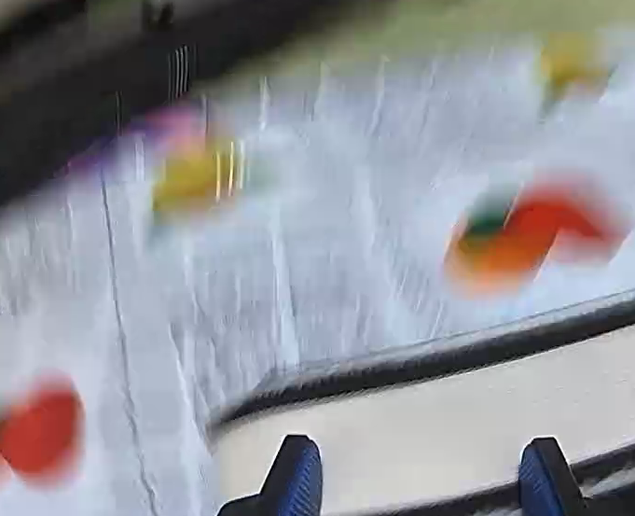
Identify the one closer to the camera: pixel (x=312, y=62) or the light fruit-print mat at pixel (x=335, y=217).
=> the light fruit-print mat at pixel (x=335, y=217)
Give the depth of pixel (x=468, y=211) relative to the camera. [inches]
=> 10.2 in
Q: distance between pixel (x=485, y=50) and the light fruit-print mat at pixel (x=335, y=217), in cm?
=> 23.2 cm
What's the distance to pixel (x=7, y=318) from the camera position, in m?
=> 0.267 m
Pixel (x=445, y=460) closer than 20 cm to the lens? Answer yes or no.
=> yes
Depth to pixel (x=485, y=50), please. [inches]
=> 16.2 in
